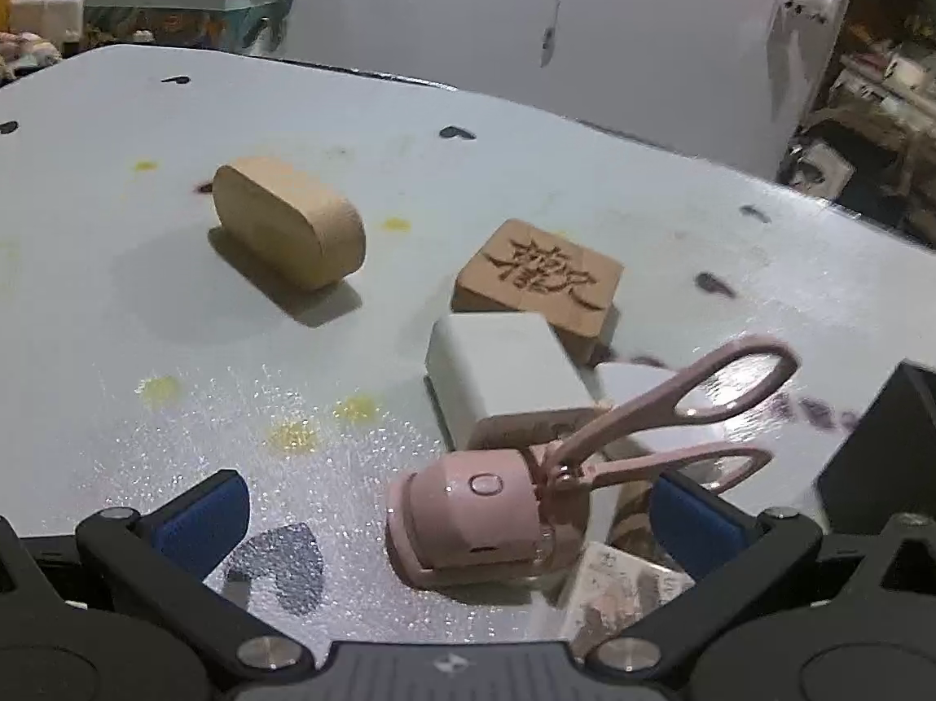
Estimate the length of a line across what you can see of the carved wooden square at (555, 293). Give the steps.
True size: about 6.5 cm
Edges: (472, 257), (609, 316)
Apparent size = sqrt((609 - 472)^2 + (316 - 257)^2) = 149 px
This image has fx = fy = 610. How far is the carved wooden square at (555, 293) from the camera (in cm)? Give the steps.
Depth = focal length * true size / apparent size = 610 * 6.5 / 149 = 26.6 cm
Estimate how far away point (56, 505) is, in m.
0.152
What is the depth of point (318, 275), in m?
0.246
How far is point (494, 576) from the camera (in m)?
0.163
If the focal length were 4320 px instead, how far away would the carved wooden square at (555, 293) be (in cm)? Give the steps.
Depth = focal length * true size / apparent size = 4320 * 6.5 / 149 = 188.5 cm
